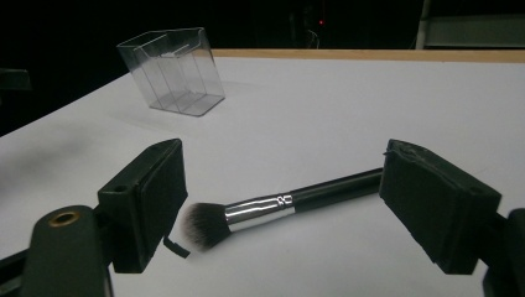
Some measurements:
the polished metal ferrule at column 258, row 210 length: 1.9 inches.
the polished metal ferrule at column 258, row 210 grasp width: 0.7 inches.
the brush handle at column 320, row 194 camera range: 7.9 inches.
